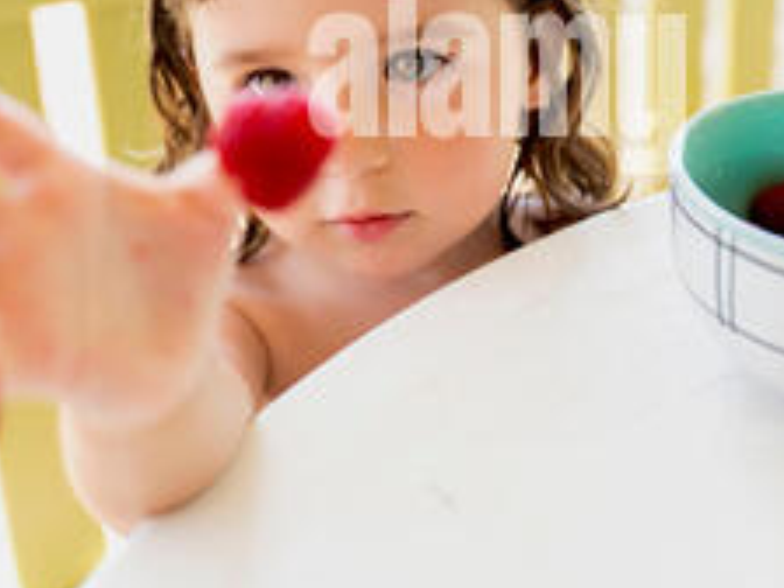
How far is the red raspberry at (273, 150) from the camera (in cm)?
34.7
